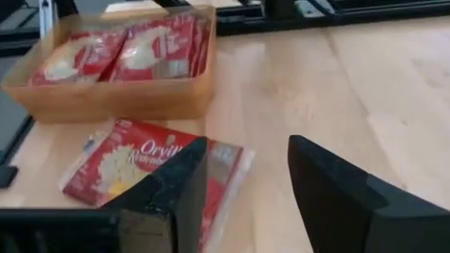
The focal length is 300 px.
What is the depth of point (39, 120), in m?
0.379
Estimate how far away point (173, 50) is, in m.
0.371
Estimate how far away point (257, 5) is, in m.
0.538
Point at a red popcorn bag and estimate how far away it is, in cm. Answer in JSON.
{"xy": [155, 57], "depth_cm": 36.5}
